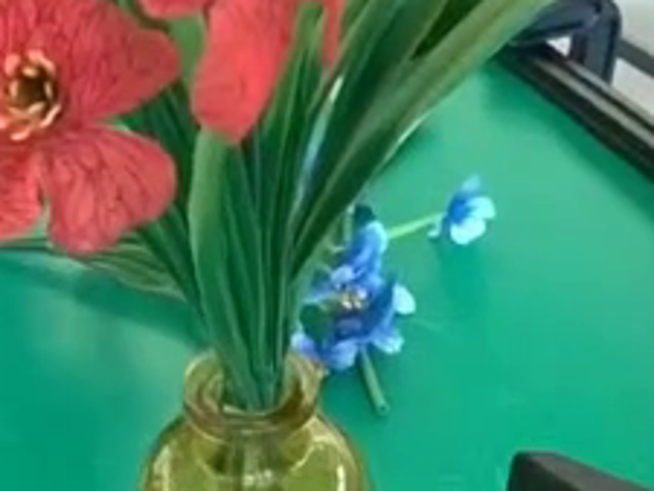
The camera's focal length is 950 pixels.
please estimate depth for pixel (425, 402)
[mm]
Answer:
approx. 404 mm
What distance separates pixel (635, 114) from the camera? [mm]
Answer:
approx. 572 mm
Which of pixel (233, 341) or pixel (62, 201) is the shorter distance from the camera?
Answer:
pixel (62, 201)
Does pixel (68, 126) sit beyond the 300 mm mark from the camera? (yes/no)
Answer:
no
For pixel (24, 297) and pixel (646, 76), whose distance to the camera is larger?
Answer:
pixel (646, 76)
